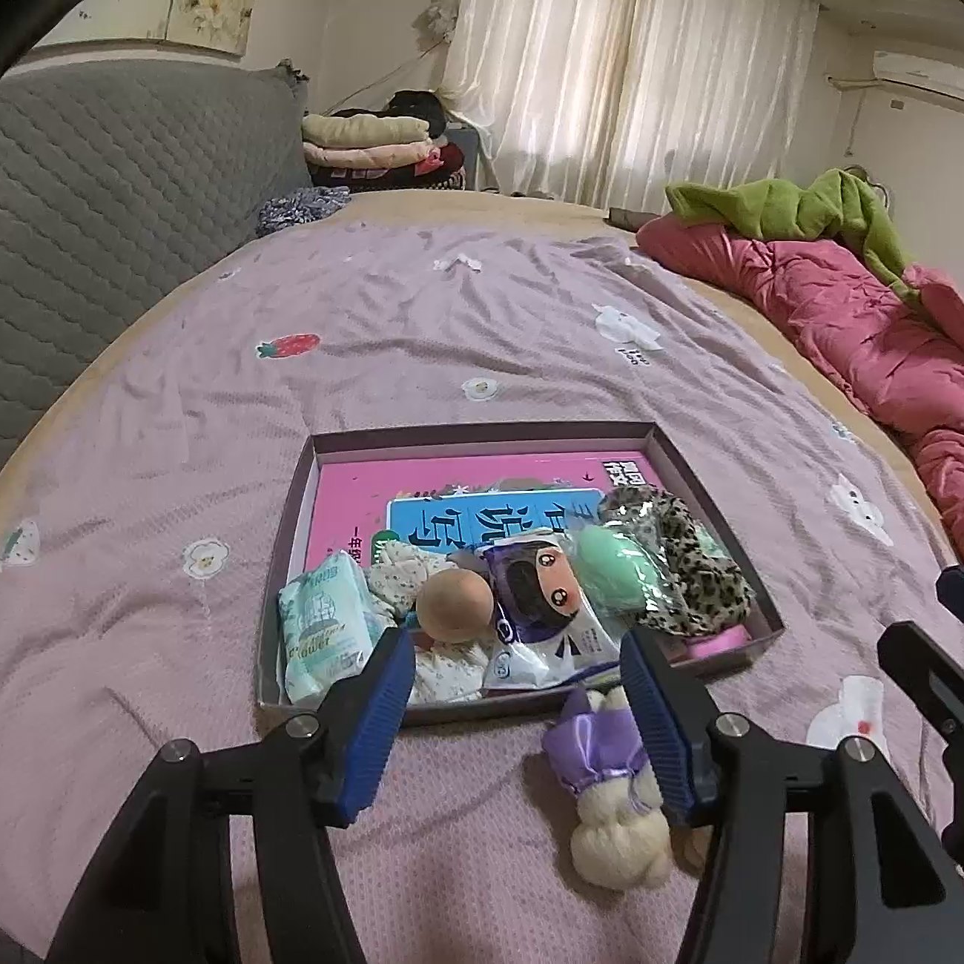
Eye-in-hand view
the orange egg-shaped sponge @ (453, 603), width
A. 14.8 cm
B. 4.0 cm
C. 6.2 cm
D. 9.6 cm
B. 4.0 cm
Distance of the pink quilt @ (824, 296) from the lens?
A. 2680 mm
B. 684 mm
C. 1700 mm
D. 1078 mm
B. 684 mm
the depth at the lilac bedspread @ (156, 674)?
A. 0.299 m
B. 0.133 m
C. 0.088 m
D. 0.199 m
D. 0.199 m
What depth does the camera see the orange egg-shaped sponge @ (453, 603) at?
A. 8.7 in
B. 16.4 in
A. 8.7 in
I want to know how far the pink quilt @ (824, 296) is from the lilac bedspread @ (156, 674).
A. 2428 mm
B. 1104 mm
B. 1104 mm
